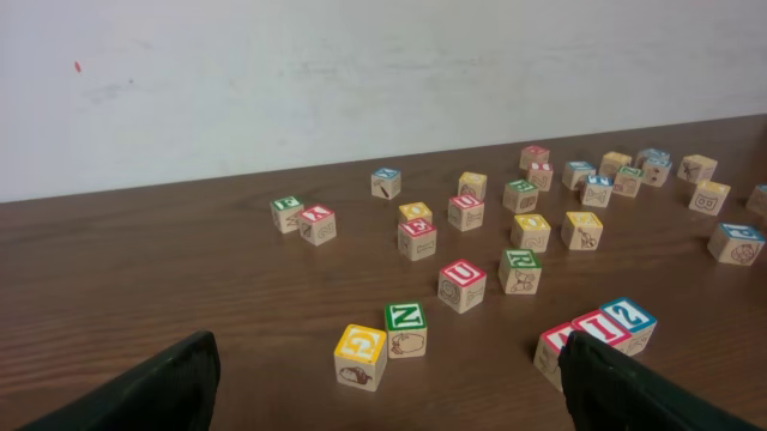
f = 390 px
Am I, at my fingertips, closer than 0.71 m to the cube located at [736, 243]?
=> yes
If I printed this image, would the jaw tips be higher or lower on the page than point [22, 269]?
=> lower
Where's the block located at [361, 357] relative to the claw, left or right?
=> left
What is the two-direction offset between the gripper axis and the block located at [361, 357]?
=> left 1.6 cm and down 12.7 cm
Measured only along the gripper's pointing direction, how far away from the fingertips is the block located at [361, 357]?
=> about 12.2 cm
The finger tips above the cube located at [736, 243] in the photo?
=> no
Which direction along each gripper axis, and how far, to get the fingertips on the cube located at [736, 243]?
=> right 34.3 cm, down 11.7 cm and forward 25.7 cm
